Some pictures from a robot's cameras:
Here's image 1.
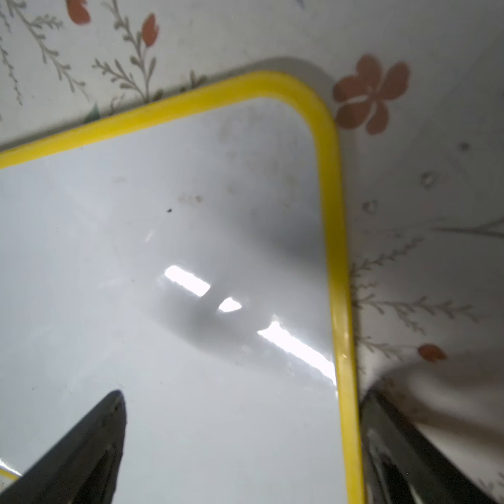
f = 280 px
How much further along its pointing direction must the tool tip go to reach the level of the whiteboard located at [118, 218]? ~0.035 m
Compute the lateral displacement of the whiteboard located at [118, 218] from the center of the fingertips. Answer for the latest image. left by 0.048 m
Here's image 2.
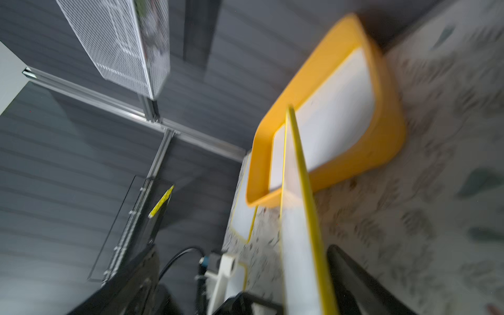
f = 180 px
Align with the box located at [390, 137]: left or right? right
